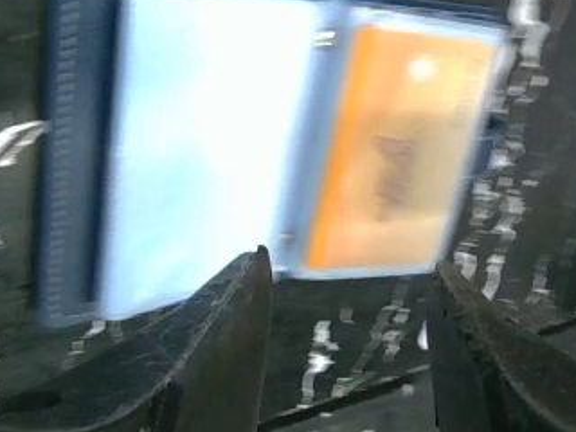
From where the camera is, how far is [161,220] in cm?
20.6

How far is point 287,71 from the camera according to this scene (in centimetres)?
20.4

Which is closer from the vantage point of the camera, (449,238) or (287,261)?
(287,261)

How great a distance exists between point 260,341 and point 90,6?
0.097m

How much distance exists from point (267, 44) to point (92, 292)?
0.089 metres

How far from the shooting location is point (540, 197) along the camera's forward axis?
325 mm

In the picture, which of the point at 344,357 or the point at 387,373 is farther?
the point at 387,373

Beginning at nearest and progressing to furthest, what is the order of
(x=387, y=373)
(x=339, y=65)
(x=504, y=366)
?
(x=504, y=366)
(x=339, y=65)
(x=387, y=373)

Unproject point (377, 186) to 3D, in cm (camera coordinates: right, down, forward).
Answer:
(3.0, -1.0, 23.8)

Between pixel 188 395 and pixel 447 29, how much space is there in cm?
17.2

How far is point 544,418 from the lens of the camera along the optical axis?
6.6cm

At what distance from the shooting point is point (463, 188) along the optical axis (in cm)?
29.1

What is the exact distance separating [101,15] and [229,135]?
4.8cm

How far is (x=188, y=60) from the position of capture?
7.38 inches

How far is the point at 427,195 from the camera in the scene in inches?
9.83

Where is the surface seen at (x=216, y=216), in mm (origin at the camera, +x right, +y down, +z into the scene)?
(-21, 0, 216)

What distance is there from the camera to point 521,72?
27.6 centimetres

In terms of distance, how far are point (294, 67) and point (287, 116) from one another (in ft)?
0.050

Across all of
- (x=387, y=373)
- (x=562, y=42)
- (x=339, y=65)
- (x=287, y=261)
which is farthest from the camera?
(x=387, y=373)

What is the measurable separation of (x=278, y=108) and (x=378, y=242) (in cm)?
6.8

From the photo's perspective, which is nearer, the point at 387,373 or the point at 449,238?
the point at 449,238

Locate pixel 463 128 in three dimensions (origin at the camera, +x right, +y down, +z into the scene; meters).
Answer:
(0.062, -0.031, 0.243)

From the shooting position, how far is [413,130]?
0.764 ft
